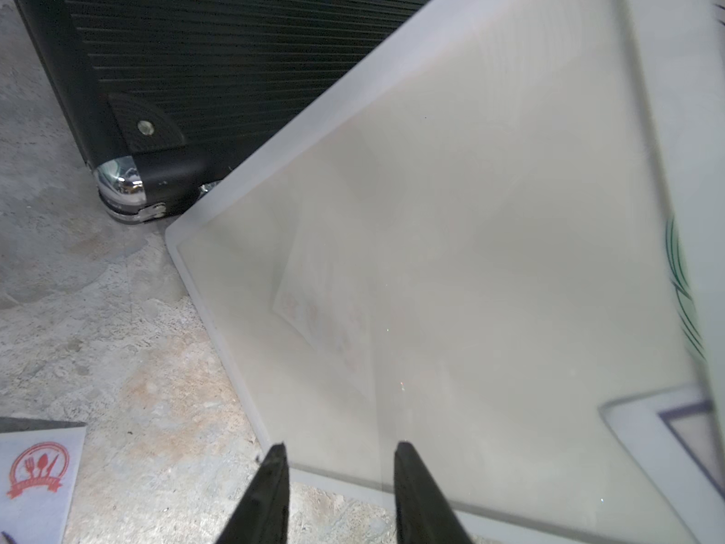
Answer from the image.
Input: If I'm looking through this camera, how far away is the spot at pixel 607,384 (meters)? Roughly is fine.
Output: ~0.09 m
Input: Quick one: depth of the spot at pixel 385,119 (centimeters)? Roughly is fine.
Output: ~9 cm
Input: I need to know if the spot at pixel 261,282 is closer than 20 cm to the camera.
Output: Yes
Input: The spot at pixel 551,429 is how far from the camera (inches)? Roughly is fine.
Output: ~4 in
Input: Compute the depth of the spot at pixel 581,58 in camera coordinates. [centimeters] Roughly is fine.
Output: ~7 cm
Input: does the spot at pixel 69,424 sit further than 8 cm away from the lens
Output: Yes
